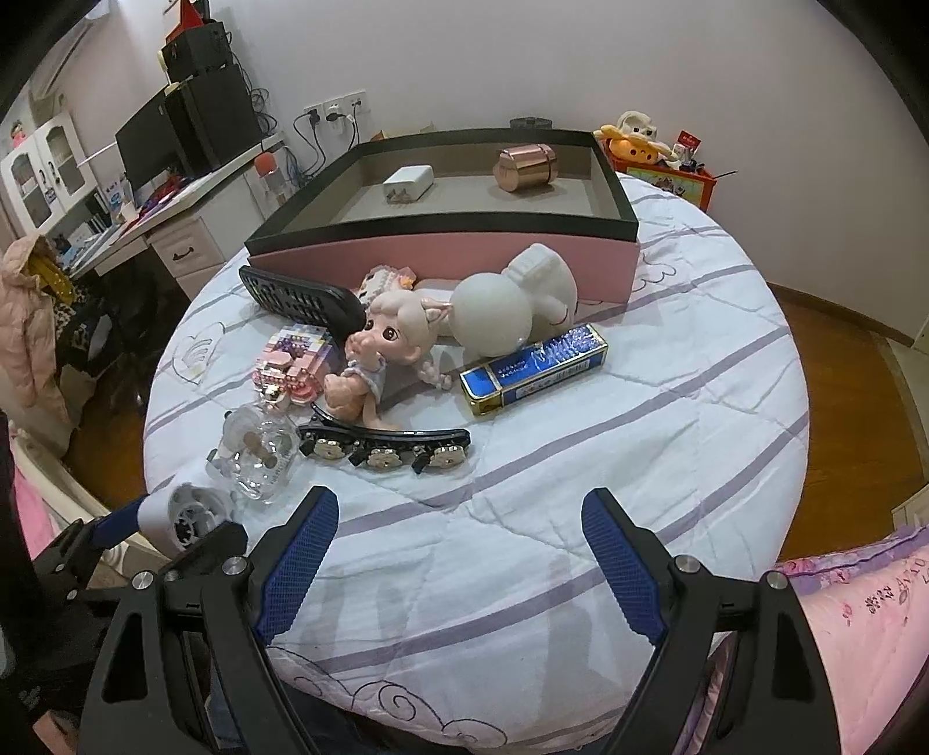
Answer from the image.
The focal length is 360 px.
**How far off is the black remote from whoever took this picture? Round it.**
8 in

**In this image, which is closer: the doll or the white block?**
the doll

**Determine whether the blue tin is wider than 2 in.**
nope

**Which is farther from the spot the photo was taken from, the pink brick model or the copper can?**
the copper can

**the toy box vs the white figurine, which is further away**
the toy box

